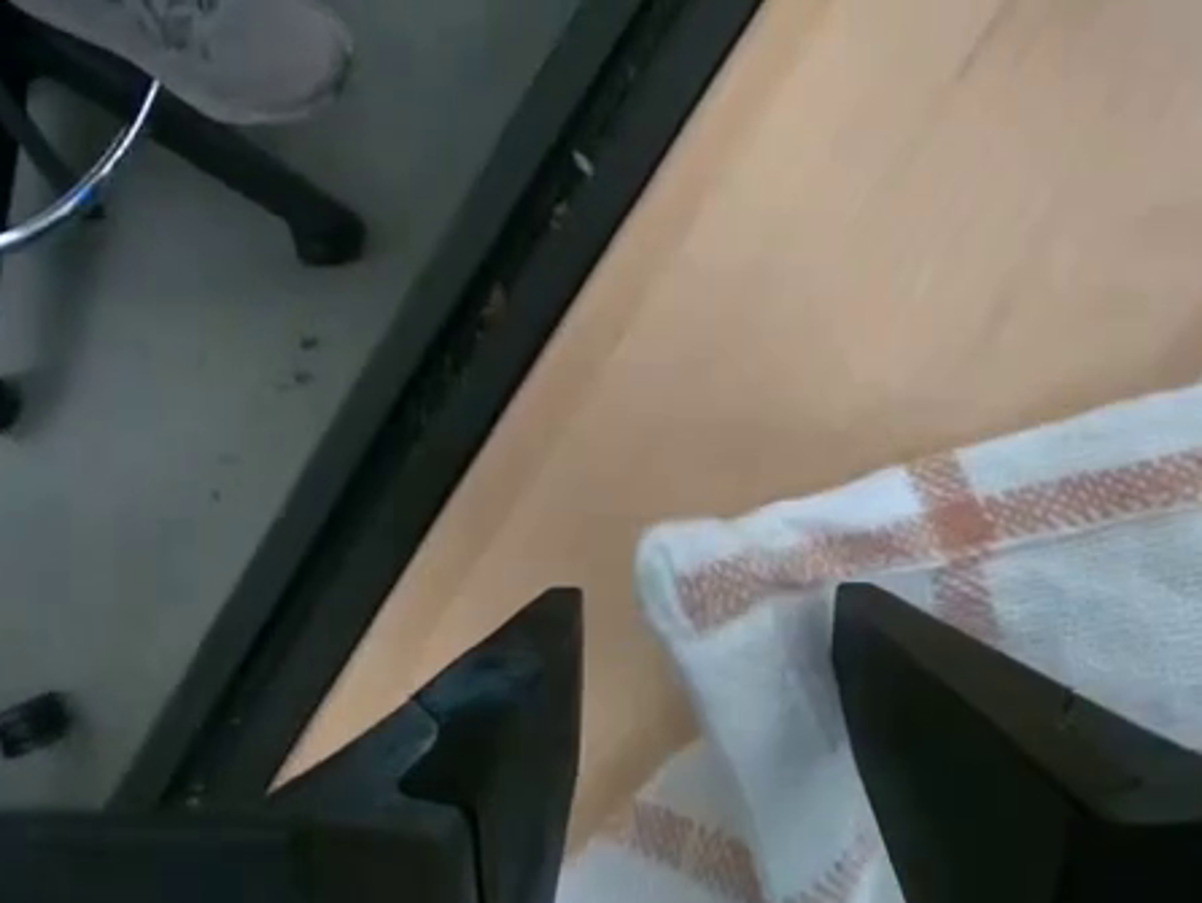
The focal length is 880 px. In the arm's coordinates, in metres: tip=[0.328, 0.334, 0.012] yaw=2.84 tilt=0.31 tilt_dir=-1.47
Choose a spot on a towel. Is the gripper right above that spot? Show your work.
Towel: pixel (850, 564)
Where the gripper would land: (709, 634)
Gap right in the image: about 0.017 m
Gap up in the image: about 0.009 m
Image right, in the arm's axes = (cos(yaw), sin(yaw)) = (cos(2.84), sin(2.84)) = (-0.955, 0.297)
Image up, in the arm's axes = (-sin(yaw), cos(yaw)) = (-0.297, -0.955)
Move = gap right * image right + gap up * image up = 0.017 * (-0.955, 0.297) + 0.009 * (-0.297, -0.955) = (-0.019, -0.004) m
New position = tip + move = (0.328, 0.334) + (-0.019, -0.004) = (0.309, 0.330) m
Length of the move = sqrt((-0.019)^2 + (-0.004)^2) = 0.019 m
Lined up (within 0.02 m)? 0.019 < 0.02, so yes
